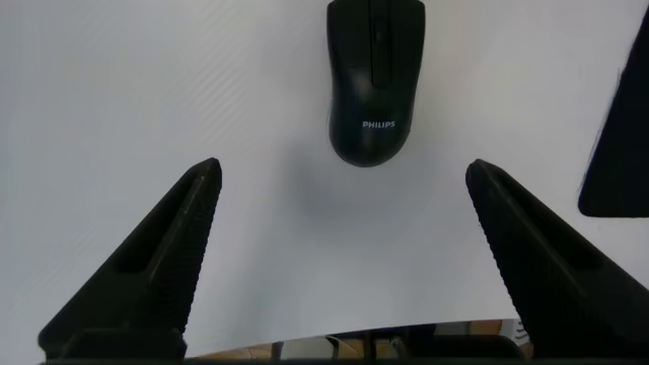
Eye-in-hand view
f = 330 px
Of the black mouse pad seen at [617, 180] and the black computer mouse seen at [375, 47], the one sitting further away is the black mouse pad.
